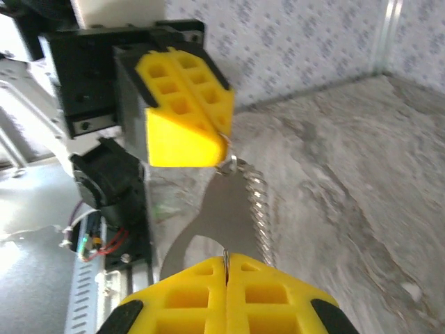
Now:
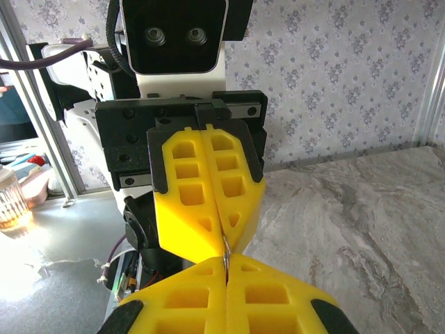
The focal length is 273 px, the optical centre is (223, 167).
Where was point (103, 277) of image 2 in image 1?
[66, 241]
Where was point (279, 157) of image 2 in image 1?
[239, 100]
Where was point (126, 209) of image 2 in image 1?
[75, 168]
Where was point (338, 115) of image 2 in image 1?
[296, 49]
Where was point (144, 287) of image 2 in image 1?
[109, 244]
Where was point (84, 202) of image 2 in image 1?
[36, 170]
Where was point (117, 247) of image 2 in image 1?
[77, 210]
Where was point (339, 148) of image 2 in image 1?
[299, 86]
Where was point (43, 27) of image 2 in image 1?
out of view
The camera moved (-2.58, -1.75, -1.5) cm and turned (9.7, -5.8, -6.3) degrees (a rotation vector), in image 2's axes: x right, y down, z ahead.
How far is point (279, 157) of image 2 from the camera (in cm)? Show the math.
Match in image 1: (239, 100)
Lens distortion: small
With the camera's turn undone = (239, 100) rotated by (-9.7, 5.8, 6.3) degrees = (271, 151)
Parallax in x = 271 - 279 = -8 px, too small to triangulate
Depth ≈ 78.8 cm
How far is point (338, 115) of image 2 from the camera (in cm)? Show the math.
Match in image 1: (296, 49)
Lens distortion: small
With the camera's turn undone = (296, 49) rotated by (-9.7, 5.8, 6.3) degrees = (332, 107)
Parallax in y = 107 - 115 = -8 px, too small to triangulate
Depth ≈ 75.5 cm
